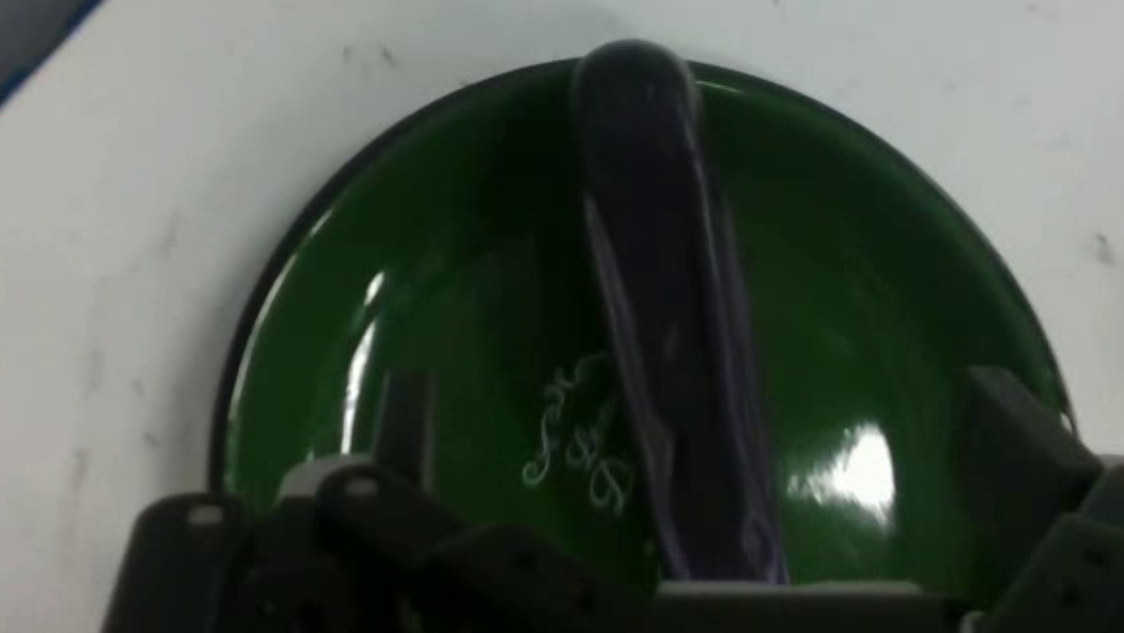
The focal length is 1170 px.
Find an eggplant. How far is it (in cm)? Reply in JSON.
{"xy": [659, 278], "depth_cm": 29.6}
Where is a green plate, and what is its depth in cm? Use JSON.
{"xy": [445, 296], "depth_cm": 33.7}
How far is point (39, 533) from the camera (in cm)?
31.2
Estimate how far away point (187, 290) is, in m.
0.34
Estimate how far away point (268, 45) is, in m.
0.37
